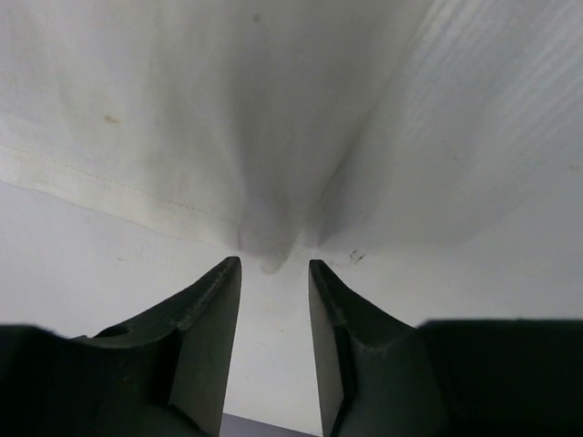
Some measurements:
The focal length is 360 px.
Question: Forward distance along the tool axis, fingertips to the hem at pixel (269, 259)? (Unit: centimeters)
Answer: 1.2 centimeters.

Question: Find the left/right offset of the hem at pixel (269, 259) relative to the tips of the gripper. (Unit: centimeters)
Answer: 0.3 centimeters left.

